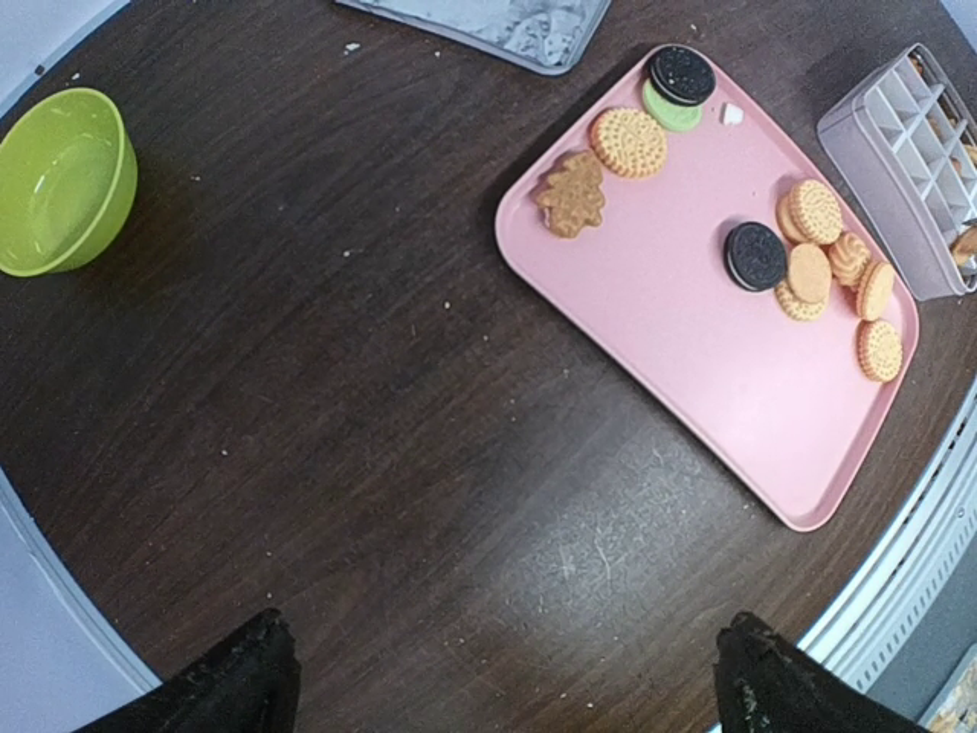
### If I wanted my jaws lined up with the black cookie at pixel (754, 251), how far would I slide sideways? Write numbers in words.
right: six inches

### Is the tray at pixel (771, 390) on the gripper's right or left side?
right

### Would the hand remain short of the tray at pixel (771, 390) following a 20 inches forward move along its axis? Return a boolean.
false

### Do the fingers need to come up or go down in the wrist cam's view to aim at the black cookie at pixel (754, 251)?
up

